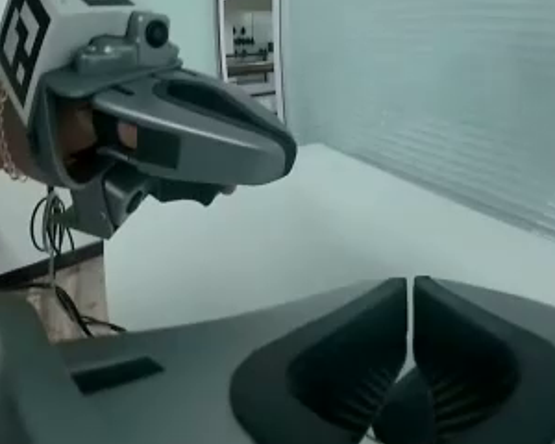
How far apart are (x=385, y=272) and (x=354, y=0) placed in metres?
0.611

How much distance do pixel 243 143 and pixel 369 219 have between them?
41.9 cm

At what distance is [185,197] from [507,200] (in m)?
0.517

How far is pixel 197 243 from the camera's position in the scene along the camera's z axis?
540mm

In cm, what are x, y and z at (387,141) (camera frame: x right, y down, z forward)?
(25.0, -18.5, 60.7)

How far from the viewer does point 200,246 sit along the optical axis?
0.529 metres

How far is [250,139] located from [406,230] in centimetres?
40.5

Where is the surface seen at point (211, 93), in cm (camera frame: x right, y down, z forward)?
(-4.6, -7.7, 17.5)

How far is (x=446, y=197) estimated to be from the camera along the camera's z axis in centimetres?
51.8

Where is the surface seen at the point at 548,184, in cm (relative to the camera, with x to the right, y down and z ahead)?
(44.3, -3.7, 32.0)

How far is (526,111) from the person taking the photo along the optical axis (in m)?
0.305

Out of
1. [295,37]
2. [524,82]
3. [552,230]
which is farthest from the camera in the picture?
[295,37]

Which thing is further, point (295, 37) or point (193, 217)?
point (295, 37)

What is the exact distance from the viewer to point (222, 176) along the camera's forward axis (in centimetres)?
14.9

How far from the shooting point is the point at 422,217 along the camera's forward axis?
0.483m

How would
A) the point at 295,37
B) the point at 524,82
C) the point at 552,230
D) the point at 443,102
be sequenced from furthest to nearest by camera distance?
the point at 295,37 > the point at 443,102 > the point at 552,230 > the point at 524,82

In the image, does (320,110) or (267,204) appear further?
(320,110)

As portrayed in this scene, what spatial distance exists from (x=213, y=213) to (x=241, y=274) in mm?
187

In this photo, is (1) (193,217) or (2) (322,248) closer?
(2) (322,248)

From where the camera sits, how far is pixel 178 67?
7.29 inches

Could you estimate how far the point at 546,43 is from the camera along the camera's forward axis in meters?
0.225

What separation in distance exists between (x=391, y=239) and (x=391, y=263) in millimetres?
58

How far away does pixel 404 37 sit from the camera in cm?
45.0
